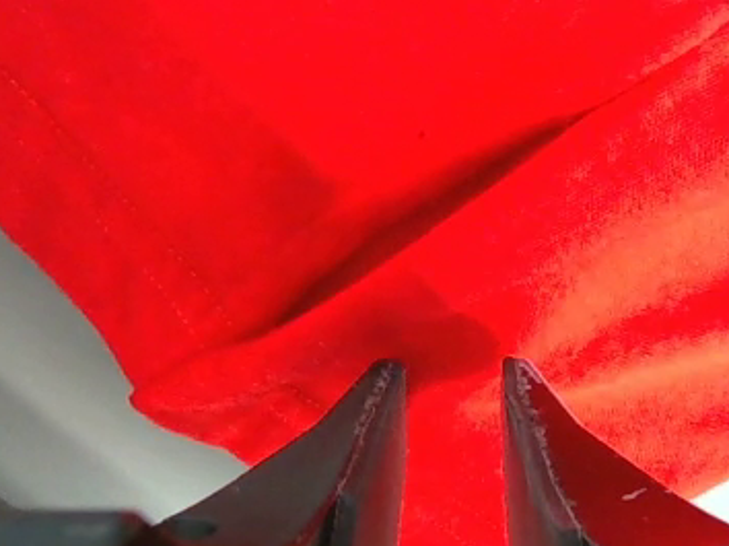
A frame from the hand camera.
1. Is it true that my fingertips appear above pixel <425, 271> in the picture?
no
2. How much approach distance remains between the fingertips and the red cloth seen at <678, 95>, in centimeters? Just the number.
3.3
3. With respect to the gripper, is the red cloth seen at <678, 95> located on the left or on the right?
right
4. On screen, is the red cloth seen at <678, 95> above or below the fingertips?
above
